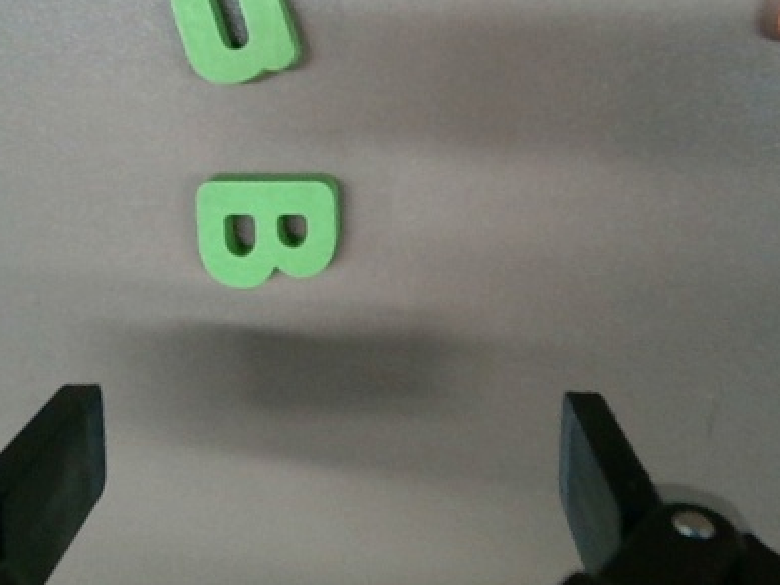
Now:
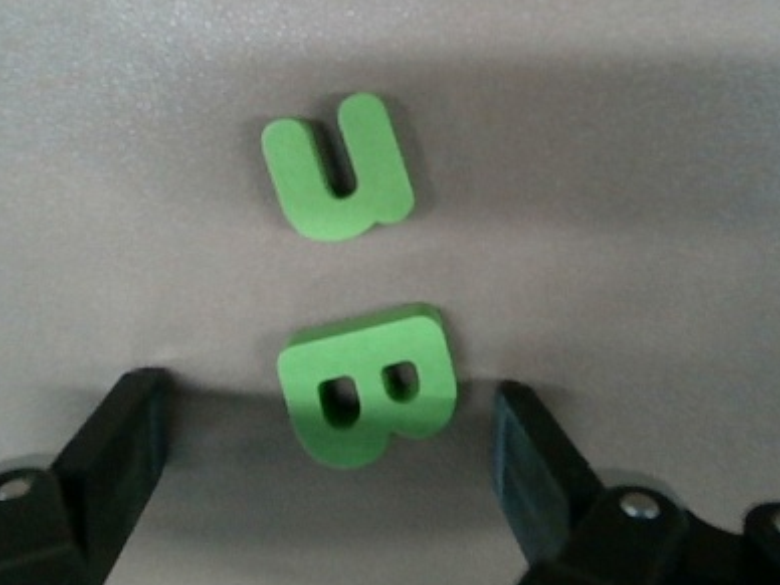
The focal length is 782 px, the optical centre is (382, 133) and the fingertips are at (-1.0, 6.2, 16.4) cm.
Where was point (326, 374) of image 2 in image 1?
[233, 210]
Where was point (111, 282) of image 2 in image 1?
[51, 121]
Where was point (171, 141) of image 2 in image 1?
[100, 1]
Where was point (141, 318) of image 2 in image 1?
[76, 152]
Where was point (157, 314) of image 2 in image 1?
[90, 147]
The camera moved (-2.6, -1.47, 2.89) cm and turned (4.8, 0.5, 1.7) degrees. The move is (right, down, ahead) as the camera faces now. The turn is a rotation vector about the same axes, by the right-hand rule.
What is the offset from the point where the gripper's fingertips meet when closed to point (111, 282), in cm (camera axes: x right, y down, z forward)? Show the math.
In image 1: (51, 121)
Lens distortion: small
With the camera's turn undone = (51, 121) rotated by (-4.8, -0.5, -1.7) degrees = (43, 197)
Parallax in y = 197 - 282 = -85 px
Pixels from centre = 197 - 133 = 64 px
Depth = (focal length * move down - pixels from centre * move ahead) / parallax = (782 * (-1.47) - 64 * 2.89) / (-85) = (-1149.54 - 184.96) / (-85) = -1334.5 / (-85) = 15.7 cm
Right of the camera = (x - centre x) * depth / focal length = (111 - 382) * 15.7 / 782 = -5.4 cm
Down from the camera = (y - centre y) * depth / focal length = (282 - 133) * 15.7 / 782 = 3.0 cm
Offset = (right, down, depth) - fingertips = (-5.4, 3.0, 15.7) - (-1.0, 6.2, 16.4) = (-4.4, -3.2, -0.7) cm
Is that point where the fingertips would close? no
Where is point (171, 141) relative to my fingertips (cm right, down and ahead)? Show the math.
In image 1: (100, 1)
Lens distortion: small
With the camera's turn undone = (100, 1) rotated by (-4.8, -0.5, -1.7) degrees = (92, 76)
Parallax in x = 92 - 171 = -79 px
Pixels from centre = 92 - 382 = -290 px
Depth = (focal length * move right - pixels from centre * move ahead) / parallax = (782 * (-2.6) - (-290) * 2.89) / (-79) = (-2033.2 - (-838.1)) / (-79) = -1195.1 / (-79) = 15.1 cm
Right of the camera = (x - centre x) * depth / focal length = (171 - 382) * 15.1 / 782 = -4.1 cm
Down from the camera = (y - centre y) * depth / focal length = (141 - 133) * 15.1 / 782 = 0.2 cm
Offset = (right, down, depth) - fingertips = (-4.1, 0.2, 15.1) - (-1.0, 6.2, 16.4) = (-3.1, -6.0, -1.3) cm
Is that point where the fingertips would close? no
